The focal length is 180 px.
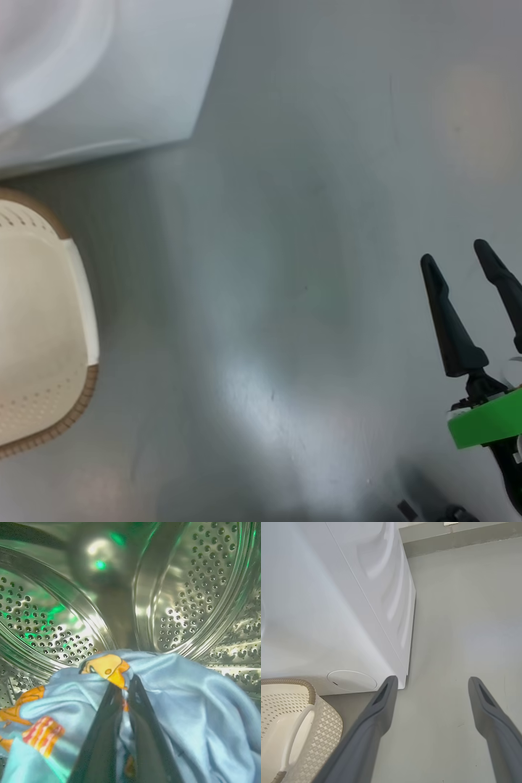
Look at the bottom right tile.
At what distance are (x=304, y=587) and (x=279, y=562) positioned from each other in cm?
3.4

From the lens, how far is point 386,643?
1.243 ft

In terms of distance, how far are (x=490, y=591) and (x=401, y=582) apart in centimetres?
32.4

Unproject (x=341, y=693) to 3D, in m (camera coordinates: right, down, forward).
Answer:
(-0.126, 0.106, 0.492)

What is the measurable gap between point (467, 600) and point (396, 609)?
0.295 meters

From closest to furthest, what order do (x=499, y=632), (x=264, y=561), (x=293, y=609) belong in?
(x=264, y=561)
(x=293, y=609)
(x=499, y=632)

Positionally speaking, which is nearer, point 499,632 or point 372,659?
point 372,659

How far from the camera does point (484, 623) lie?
19.70 inches

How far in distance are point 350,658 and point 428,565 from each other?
70.0 centimetres

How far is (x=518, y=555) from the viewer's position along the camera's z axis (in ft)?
2.144

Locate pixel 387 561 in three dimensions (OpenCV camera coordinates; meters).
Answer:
(-0.009, -0.215, 0.427)

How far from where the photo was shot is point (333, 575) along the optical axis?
9.50 inches

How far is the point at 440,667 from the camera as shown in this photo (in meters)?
0.464

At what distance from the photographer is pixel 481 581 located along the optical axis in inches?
25.00

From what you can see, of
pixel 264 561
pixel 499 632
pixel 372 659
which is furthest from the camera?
pixel 499 632

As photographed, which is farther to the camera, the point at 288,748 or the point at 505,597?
the point at 505,597

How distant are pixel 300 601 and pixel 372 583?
0.448 ft

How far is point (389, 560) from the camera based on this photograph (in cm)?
44.4

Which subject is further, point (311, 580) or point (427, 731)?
point (427, 731)

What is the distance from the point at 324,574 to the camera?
0.226 metres

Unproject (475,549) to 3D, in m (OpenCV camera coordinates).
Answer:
(0.406, -0.509, 0.796)

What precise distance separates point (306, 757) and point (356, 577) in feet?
1.070

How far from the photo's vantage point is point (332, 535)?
0.805 ft
